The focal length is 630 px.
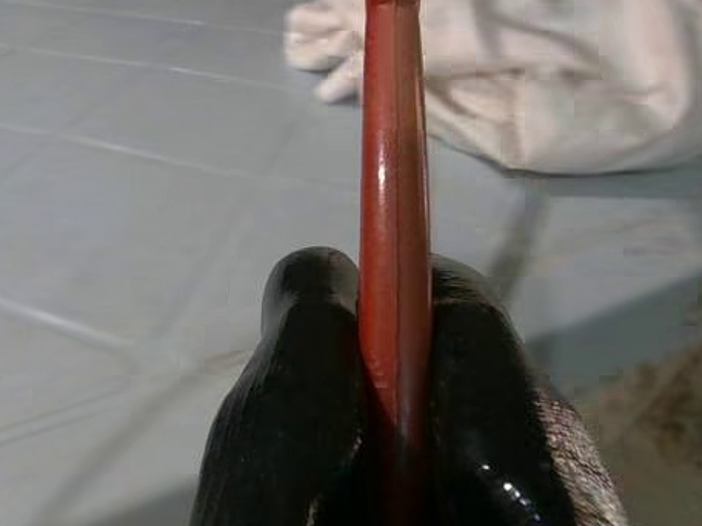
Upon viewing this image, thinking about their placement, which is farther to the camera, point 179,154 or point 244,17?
point 244,17

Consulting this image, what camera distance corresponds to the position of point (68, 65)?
40.2cm

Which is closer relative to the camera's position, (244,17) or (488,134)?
(488,134)

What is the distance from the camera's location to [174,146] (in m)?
0.305

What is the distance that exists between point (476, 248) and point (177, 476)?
13.9 cm

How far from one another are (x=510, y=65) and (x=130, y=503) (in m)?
0.233

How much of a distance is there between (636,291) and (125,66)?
335mm

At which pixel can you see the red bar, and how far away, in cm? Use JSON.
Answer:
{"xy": [393, 116], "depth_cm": 7.8}

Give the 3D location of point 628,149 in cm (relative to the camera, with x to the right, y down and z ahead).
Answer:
(12.2, -5.0, 27.7)

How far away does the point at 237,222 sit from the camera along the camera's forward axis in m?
0.249

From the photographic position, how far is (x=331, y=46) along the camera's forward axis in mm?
362

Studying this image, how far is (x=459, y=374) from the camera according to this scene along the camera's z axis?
0.063 m

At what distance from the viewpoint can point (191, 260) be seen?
22.6 cm

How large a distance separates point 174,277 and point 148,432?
69 mm

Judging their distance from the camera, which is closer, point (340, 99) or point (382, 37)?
point (382, 37)

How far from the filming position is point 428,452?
6.4 cm

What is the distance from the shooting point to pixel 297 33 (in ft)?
1.299

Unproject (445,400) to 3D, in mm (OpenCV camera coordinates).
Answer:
(9, 13, 62)
